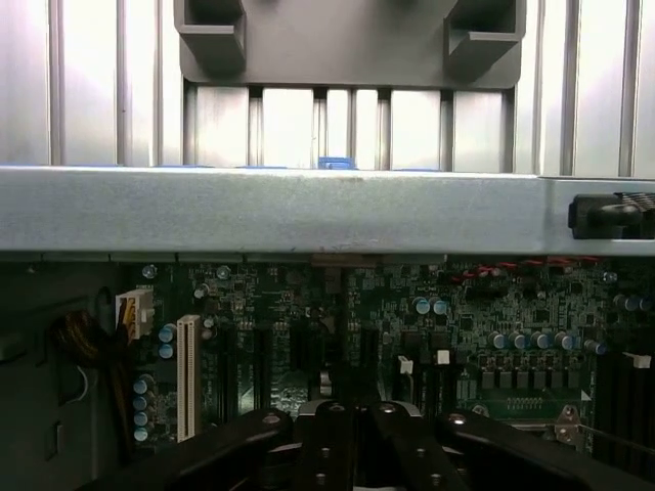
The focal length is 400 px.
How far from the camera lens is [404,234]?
82 mm

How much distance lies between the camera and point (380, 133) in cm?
25.3

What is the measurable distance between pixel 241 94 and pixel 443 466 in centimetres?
23.2

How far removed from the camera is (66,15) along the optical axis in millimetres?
241

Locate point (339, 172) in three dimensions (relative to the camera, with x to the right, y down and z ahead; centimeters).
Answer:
(0.3, -1.6, 8.1)

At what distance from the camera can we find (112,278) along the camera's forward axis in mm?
215

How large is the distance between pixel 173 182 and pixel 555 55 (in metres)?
0.273

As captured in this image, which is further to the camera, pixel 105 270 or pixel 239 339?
pixel 239 339

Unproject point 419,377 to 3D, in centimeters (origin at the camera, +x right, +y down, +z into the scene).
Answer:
(5.3, 7.3, 23.0)

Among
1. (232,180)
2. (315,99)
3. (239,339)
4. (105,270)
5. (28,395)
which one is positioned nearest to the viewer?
(232,180)

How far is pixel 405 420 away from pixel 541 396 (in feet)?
0.596

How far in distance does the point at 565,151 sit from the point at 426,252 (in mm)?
229

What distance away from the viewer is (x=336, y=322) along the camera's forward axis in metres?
0.233

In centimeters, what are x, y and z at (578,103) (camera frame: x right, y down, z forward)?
(16.2, -9.5, 25.6)

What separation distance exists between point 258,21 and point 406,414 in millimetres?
234

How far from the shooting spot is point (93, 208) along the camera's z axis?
79 millimetres

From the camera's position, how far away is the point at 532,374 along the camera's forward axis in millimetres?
237

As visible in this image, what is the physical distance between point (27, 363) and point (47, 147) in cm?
14.7

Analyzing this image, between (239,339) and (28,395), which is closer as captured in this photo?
(28,395)

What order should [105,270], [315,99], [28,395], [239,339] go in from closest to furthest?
[28,395] → [105,270] → [239,339] → [315,99]

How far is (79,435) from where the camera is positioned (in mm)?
190

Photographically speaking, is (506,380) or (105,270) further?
(506,380)

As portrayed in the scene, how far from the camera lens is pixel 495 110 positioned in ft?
0.835
